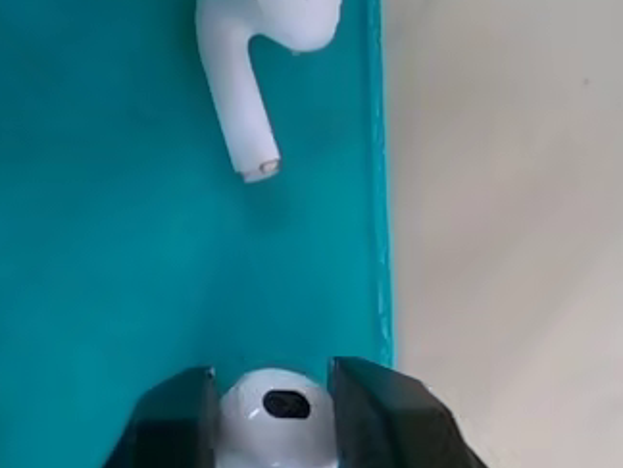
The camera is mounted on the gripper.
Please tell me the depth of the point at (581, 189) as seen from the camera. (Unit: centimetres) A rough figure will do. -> approx. 15 cm
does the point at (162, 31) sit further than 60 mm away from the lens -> yes
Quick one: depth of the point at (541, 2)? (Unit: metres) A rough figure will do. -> approx. 0.15 m
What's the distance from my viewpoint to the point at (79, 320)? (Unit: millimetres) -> approx. 118 mm
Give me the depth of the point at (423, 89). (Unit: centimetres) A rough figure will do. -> approx. 14 cm
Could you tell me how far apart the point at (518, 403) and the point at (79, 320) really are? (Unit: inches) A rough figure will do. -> approx. 3 in
